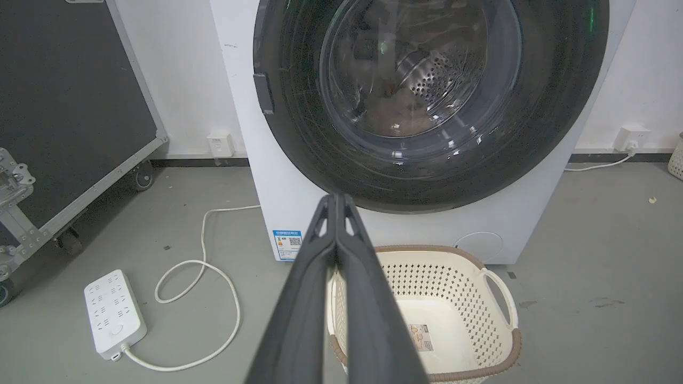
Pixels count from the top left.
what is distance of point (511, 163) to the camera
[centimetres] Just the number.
43.5

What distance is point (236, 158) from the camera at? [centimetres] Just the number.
117.6

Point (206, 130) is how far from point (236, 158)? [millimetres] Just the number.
168

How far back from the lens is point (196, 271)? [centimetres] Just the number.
71.4

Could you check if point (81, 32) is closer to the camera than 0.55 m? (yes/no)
no

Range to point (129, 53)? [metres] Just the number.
0.917

